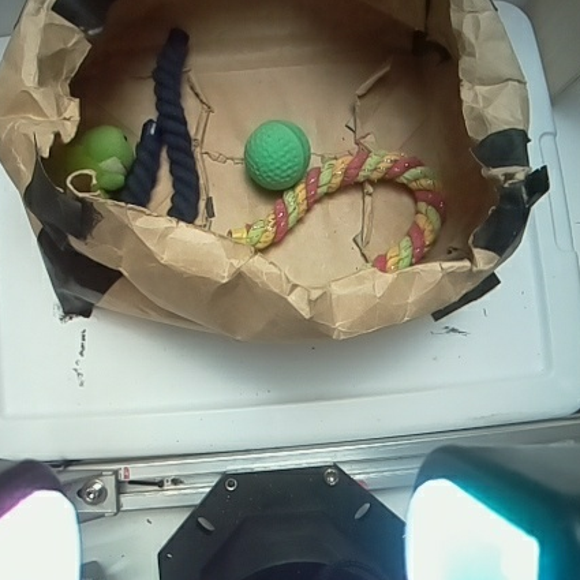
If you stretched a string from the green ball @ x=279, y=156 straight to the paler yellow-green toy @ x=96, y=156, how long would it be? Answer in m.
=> 0.110 meters
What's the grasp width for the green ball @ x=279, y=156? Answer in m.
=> 0.042 meters
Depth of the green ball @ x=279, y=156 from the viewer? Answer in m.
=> 0.274 meters
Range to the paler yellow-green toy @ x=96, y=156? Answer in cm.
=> 26.5 centimeters
